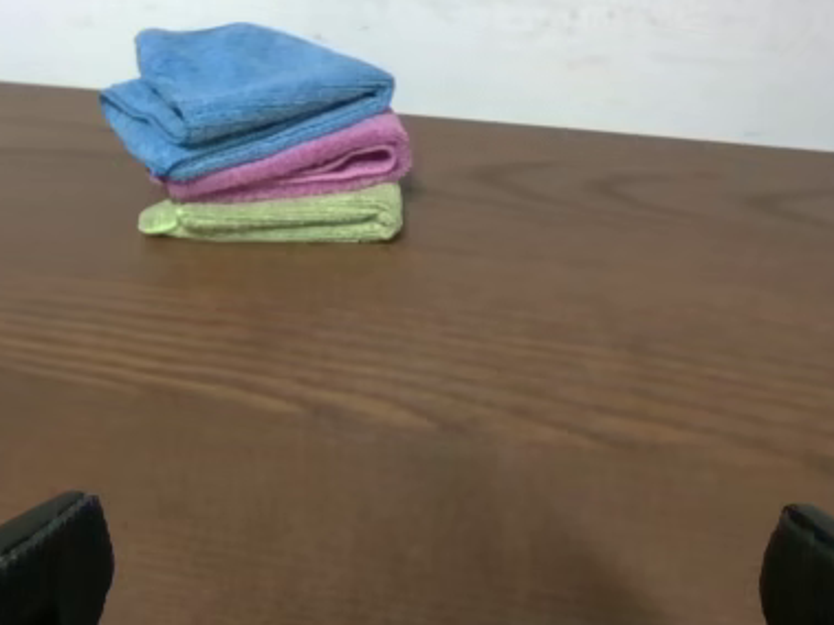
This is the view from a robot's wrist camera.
The gripper backs away from the green cloth near (355, 216) by moving to the right.
Sideways direction for the purple cloth near (355, 159) to reach alignment with the gripper, in image terms: right.
